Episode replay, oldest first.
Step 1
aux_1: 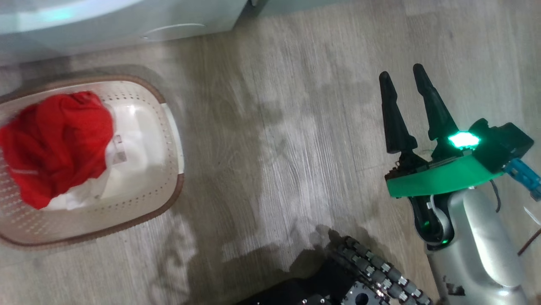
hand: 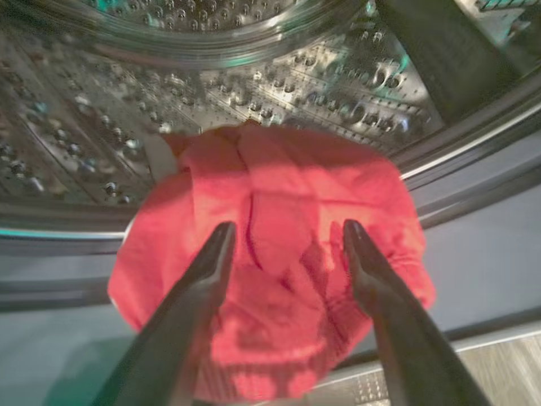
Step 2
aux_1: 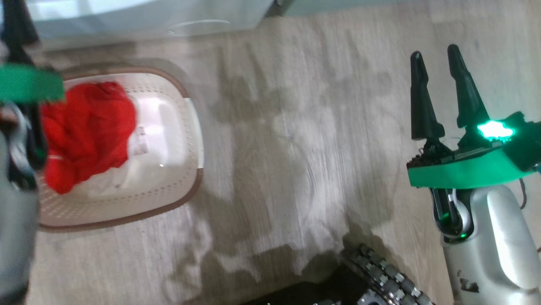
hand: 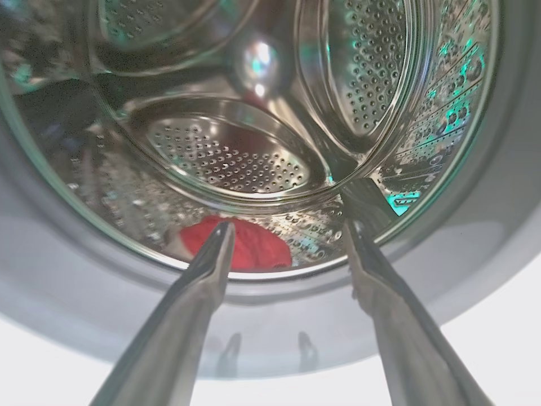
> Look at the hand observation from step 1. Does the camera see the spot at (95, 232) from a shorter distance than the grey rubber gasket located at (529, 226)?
nope
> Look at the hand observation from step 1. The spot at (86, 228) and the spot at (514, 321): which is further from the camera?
the spot at (86, 228)
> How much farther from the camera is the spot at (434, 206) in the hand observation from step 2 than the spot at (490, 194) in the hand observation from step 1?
62 mm
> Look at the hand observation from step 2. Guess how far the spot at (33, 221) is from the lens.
184 mm
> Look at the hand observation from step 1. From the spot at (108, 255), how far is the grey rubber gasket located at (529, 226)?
202 mm
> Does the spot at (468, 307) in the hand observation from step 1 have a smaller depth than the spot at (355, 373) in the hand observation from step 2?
yep
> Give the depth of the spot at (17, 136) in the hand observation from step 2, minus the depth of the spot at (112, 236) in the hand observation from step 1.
33 mm
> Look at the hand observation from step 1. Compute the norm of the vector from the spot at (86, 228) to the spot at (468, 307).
185 mm
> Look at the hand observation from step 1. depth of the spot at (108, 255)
146 mm
